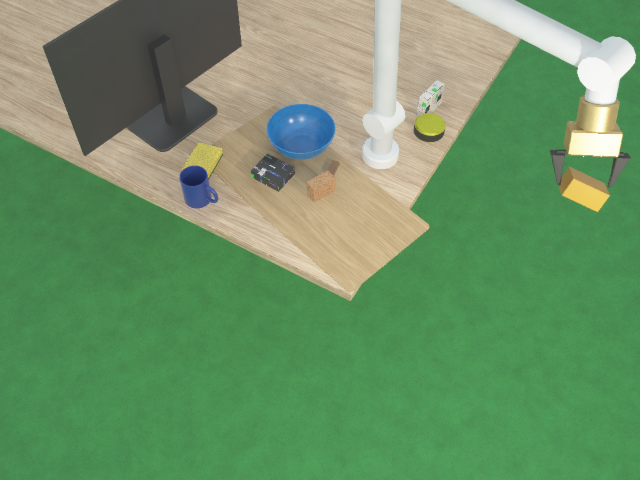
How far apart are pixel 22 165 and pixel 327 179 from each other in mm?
1679

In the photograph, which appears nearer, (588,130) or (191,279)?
(588,130)

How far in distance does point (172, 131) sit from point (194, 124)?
0.064m

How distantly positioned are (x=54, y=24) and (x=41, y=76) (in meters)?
0.238

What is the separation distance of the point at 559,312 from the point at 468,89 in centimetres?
93.3

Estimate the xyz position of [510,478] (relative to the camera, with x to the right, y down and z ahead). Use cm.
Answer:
(58.5, 73.3, 229.0)

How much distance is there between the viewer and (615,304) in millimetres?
2653

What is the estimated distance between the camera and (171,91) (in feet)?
6.499

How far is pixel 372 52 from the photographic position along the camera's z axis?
2.260 meters

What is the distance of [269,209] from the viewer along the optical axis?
6.247ft

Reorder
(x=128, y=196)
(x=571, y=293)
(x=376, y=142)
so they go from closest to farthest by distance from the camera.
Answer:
(x=376, y=142), (x=571, y=293), (x=128, y=196)

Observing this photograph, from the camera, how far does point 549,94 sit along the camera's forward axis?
10.754 feet

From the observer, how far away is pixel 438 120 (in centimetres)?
204.4

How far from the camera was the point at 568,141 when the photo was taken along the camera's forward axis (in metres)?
1.494

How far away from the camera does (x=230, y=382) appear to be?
2.475 meters

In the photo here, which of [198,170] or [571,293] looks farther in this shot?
[571,293]

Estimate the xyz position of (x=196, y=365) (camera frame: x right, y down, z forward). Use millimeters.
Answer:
(-416, 423, 2511)
